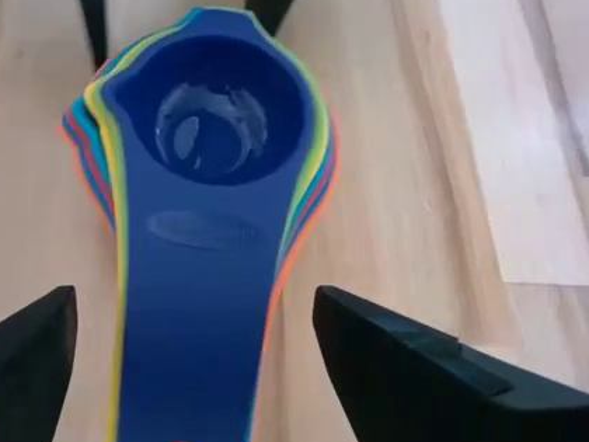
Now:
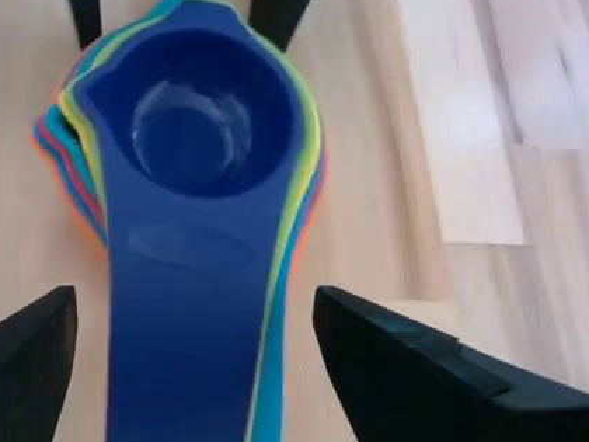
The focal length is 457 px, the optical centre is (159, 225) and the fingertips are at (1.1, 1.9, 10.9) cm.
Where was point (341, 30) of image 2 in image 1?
[389, 66]
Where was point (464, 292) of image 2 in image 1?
[529, 335]
